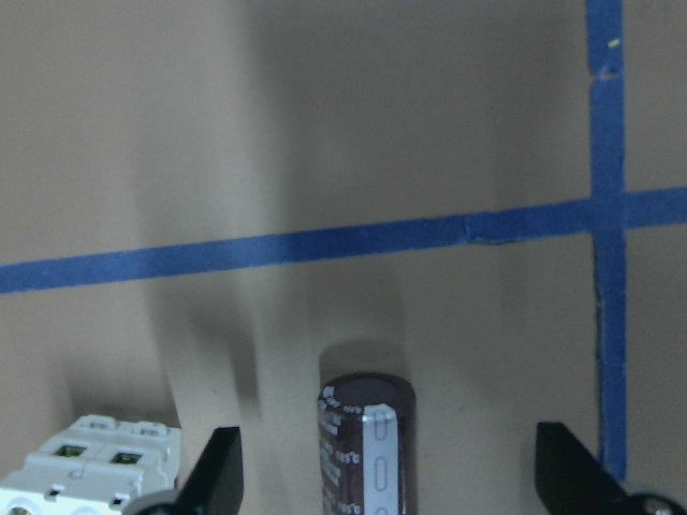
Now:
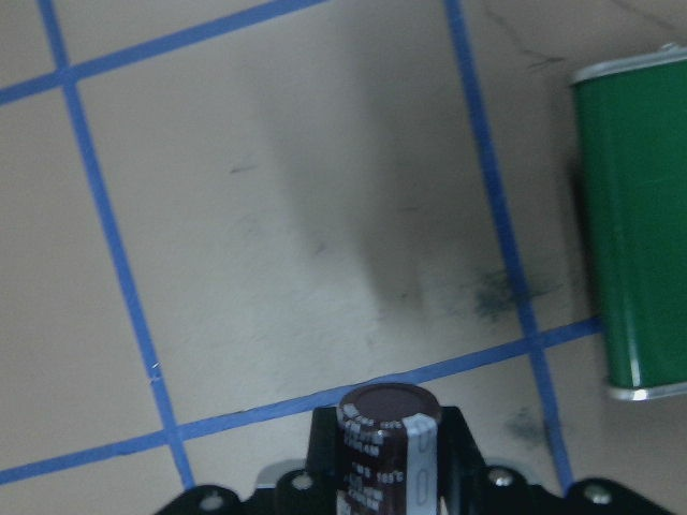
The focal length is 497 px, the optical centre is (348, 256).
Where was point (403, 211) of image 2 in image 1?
out of view
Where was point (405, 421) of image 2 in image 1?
moved
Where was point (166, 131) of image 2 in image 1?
out of view
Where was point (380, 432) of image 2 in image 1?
moved
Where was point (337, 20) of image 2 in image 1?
out of view
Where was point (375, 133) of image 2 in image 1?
out of view
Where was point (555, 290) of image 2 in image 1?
out of view
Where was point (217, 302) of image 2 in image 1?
out of view
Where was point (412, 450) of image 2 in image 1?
moved
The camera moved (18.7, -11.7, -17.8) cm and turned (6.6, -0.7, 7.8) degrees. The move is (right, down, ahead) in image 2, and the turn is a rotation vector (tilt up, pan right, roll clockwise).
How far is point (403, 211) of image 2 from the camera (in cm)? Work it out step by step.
In image 1: out of view, so can't triangulate
Estimated depth ≈ 31.3 cm
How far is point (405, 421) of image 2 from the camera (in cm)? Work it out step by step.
In image 1: it moved, so can't triangulate
Estimated depth ≈ 14.0 cm
